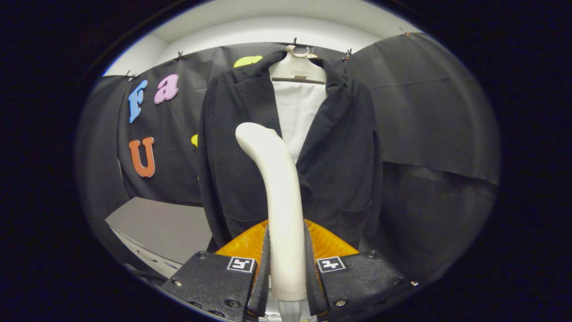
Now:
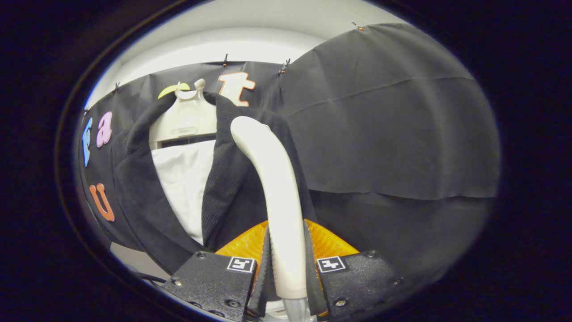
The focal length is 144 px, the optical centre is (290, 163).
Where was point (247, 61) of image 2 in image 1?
[314, 46]
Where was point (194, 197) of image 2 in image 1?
[304, 120]
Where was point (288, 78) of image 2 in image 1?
[353, 64]
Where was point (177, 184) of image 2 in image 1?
[290, 108]
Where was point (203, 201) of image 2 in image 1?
[315, 123]
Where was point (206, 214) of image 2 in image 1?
[314, 134]
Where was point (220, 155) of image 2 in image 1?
[332, 94]
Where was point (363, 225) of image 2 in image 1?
[410, 197]
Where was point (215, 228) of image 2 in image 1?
[315, 150]
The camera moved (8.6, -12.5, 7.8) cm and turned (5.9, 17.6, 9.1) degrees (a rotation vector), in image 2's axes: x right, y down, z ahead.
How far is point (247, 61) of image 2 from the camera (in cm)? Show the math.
Match in image 1: (314, 46)
Lens distortion: too large to triangulate
Depth by eye ≈ 65.6 cm
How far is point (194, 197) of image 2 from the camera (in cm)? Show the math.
Match in image 1: (304, 120)
Lens distortion: too large to triangulate
Depth by eye ≈ 18.8 cm
